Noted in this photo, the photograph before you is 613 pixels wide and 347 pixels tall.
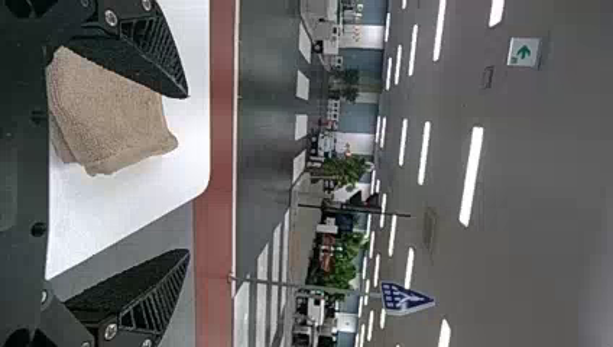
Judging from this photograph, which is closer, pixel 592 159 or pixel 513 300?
pixel 592 159

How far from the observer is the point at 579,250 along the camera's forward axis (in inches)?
83.72

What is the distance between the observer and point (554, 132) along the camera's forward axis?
8.071ft

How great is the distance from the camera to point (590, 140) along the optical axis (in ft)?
6.889

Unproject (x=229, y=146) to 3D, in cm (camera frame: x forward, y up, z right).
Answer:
(313.8, 25.5, -82.0)

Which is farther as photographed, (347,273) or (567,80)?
(347,273)

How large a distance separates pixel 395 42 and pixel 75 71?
12529 millimetres

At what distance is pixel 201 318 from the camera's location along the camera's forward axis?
2.976 meters

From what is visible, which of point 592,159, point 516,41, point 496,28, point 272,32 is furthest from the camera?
point 272,32

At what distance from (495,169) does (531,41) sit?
133.2 cm

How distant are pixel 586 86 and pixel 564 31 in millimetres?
576

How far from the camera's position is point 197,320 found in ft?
9.619

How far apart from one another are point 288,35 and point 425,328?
560.7 centimetres

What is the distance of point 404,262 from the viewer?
24.345 feet

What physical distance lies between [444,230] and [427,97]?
2997 mm

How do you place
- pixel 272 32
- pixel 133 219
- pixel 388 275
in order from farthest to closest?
1. pixel 388 275
2. pixel 272 32
3. pixel 133 219

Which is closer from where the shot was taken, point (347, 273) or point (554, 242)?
point (554, 242)

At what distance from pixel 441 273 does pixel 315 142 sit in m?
6.127

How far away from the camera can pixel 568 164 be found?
2279 mm

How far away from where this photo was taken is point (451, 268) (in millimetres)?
4459

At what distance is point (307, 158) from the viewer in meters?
9.156

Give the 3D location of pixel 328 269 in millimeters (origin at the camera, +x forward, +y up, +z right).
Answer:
(11005, -3418, 619)

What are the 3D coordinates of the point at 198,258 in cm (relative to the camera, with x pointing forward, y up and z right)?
(275.4, -75.6, -98.9)
